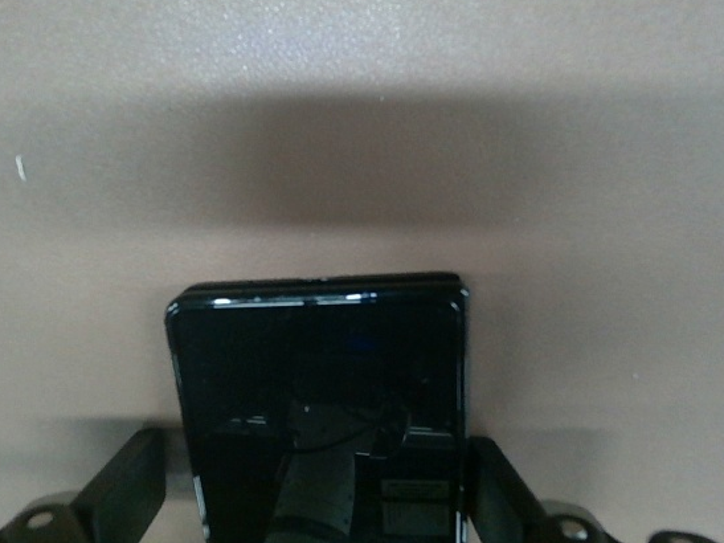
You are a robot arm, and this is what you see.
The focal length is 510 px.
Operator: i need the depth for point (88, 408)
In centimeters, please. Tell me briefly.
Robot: About 13.9 centimeters from the camera.
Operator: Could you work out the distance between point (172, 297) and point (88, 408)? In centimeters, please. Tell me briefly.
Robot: Roughly 4.3 centimeters in a straight line.
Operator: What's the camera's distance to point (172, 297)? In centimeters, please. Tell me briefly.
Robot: The depth is 12.9 centimeters.
